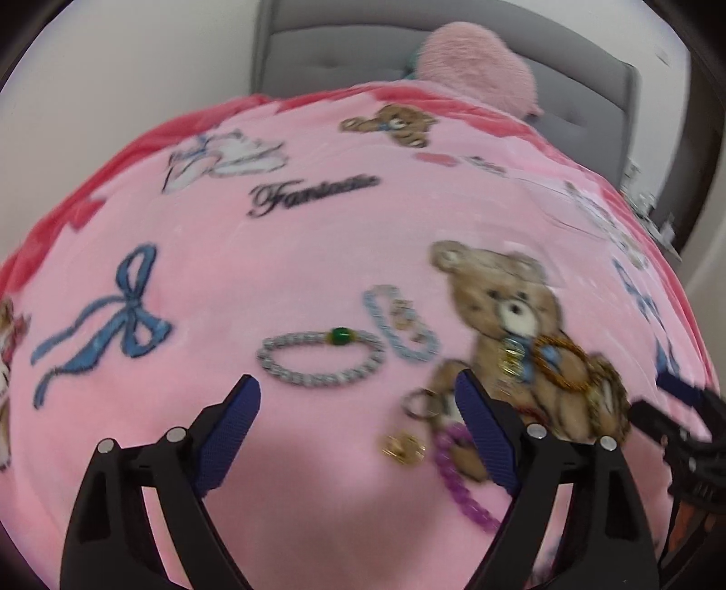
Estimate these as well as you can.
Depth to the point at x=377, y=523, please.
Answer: about 11.2 centimetres
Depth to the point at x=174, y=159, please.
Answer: about 35.5 centimetres
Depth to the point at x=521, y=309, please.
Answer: about 21.7 centimetres
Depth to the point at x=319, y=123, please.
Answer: about 49.6 centimetres
